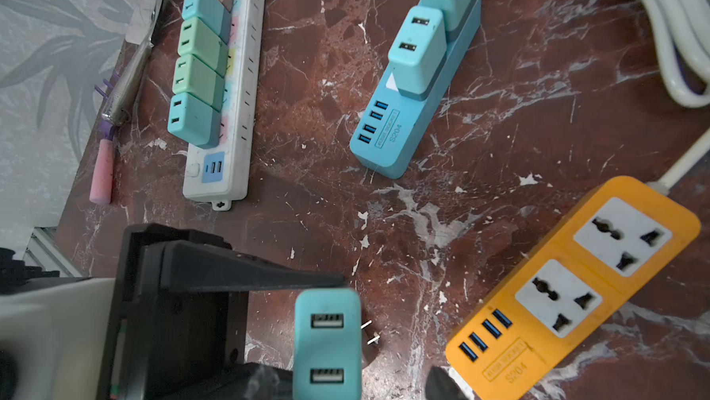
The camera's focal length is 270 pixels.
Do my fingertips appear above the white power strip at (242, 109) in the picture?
No.
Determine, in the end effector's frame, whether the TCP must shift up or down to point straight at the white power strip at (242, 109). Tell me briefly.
Shift up.
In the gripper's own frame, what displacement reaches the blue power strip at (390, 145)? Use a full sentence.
Go 3.6 cm to the right, 4.2 cm up and 17.3 cm forward.
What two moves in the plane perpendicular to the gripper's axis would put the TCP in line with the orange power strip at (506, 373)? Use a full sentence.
It's 10.5 cm to the right and 7.2 cm down in the gripper's frame.
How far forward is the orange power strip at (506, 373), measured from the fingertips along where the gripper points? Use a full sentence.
In the gripper's forward direction, the gap from the tips to the orange power strip at (506, 373) measures 5.6 cm.
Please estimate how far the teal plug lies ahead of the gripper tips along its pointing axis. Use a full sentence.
The approach depth from the fingertips to the teal plug is about 0.5 cm.
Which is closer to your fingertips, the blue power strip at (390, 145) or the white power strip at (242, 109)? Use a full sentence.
Checking the blue power strip at (390, 145) against the white power strip at (242, 109), the one nearer my gripper is the blue power strip.
